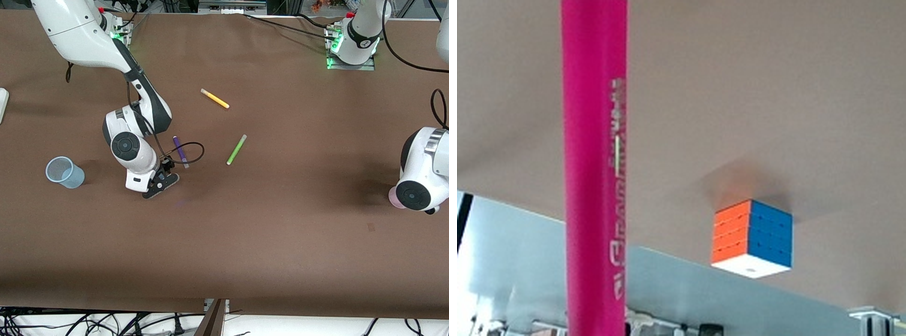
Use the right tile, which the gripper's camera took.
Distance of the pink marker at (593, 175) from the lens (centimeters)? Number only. 13.0
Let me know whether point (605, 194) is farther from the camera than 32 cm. nope
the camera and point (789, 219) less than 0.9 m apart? yep
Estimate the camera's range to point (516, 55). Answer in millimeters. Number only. 399
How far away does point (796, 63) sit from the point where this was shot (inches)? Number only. 15.2
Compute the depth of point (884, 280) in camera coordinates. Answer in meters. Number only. 0.796
